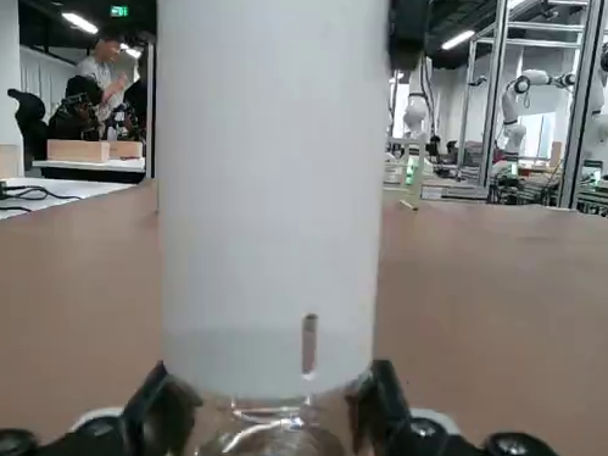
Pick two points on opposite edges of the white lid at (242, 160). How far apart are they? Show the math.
Real span ≈ 5.7 cm
Opposite edges: (157, 159), (383, 163)
Span in pixels = √((383 − 157)² + (163 − 159)²) = 226 px
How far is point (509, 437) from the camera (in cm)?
10.0
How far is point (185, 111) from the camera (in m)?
0.108
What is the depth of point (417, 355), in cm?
31.2
